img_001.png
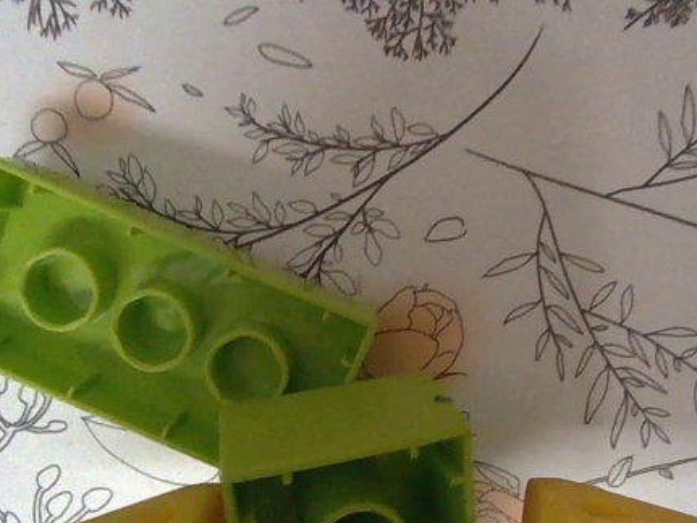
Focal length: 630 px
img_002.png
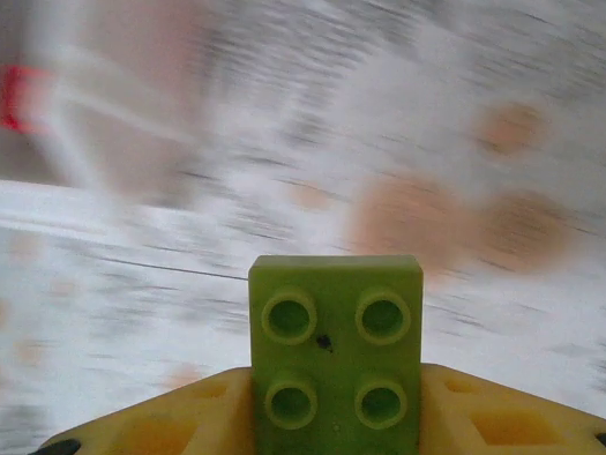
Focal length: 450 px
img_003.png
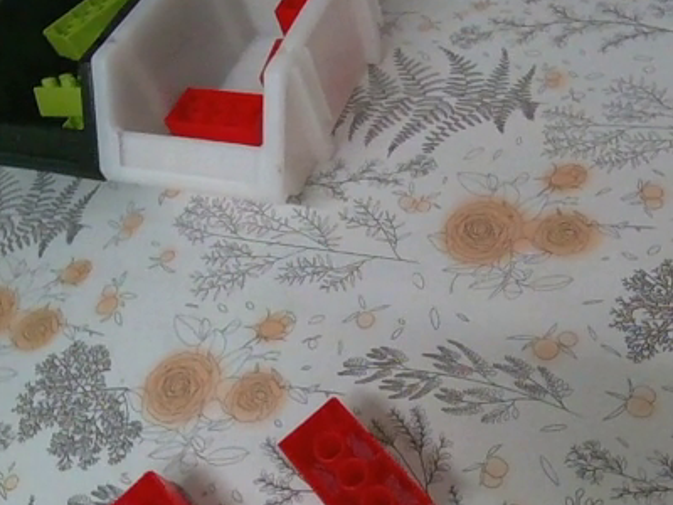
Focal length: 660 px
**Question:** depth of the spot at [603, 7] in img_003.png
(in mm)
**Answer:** 426

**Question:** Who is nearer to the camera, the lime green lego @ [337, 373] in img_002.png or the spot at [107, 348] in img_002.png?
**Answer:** lime green lego @ [337, 373] in img_002.png

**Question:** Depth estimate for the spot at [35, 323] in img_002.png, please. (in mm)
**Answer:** 254

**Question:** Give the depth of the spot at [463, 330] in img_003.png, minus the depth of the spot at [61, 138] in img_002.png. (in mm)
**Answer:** 151

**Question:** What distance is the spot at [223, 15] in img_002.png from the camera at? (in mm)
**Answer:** 224

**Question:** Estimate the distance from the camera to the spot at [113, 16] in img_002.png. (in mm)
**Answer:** 171

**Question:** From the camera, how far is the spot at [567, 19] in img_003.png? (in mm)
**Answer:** 427

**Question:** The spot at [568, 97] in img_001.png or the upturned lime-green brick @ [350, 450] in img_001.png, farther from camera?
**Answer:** spot at [568, 97] in img_001.png

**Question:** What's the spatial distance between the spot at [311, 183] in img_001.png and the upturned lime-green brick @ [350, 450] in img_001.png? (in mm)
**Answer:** 46

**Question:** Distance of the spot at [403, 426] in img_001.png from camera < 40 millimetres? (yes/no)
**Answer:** no

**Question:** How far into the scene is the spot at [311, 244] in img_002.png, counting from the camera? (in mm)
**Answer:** 192

